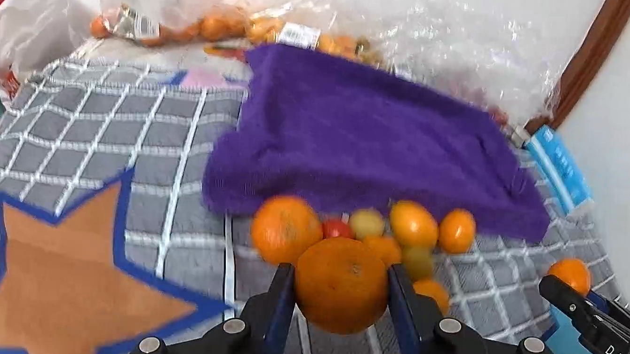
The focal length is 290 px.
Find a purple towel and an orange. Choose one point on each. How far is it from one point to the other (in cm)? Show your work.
Purple towel: pixel (336, 133), depth ≈ 26.7 cm
Orange: pixel (341, 279), depth ≈ 10.3 cm
Offset across the image ≈ 9.0 cm
Depth offset = 26.7 - 10.3 = 16.4 cm
Distance = √(offset across the image² + depth offset²) = √(9.0² + 16.4²) = 18.7 cm
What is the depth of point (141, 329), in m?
0.108
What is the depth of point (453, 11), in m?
0.329
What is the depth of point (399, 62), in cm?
37.5
